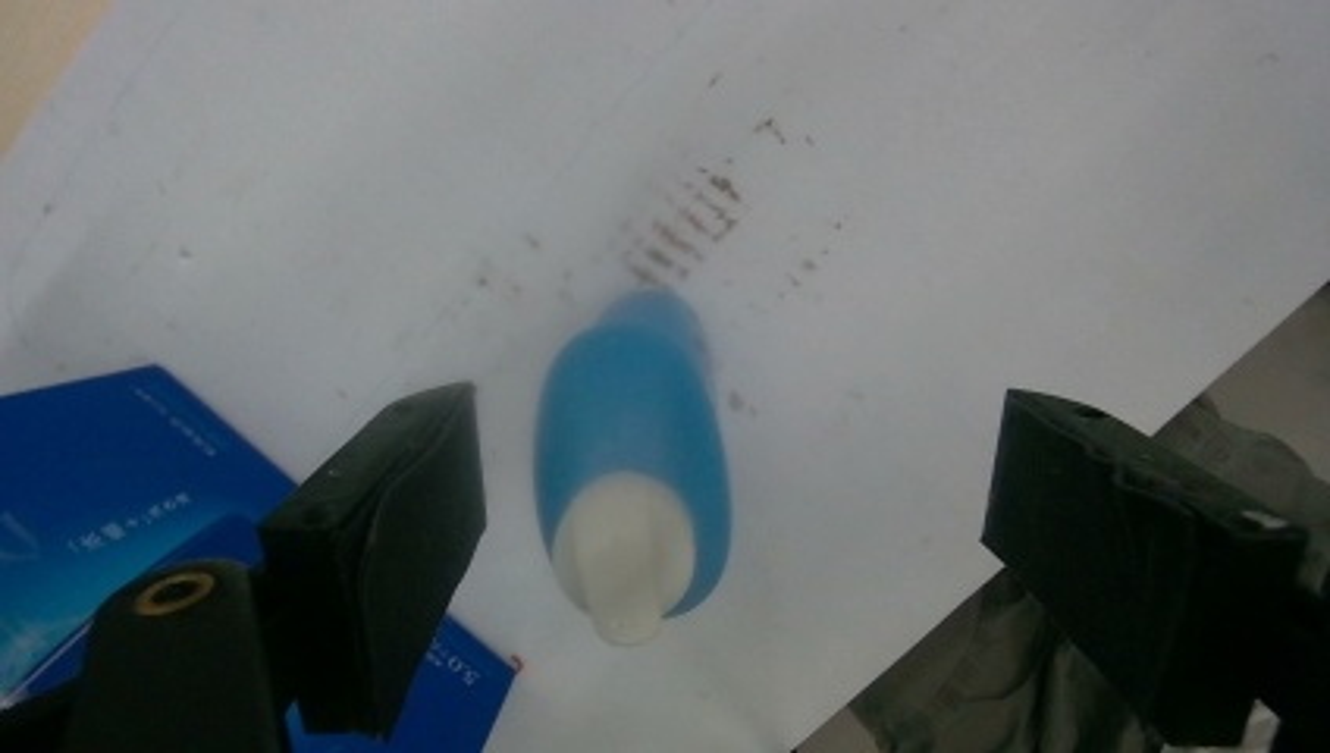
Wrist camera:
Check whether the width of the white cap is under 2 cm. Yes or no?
no
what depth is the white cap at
approx. 15.0 cm
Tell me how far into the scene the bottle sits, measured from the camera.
approx. 17.0 cm
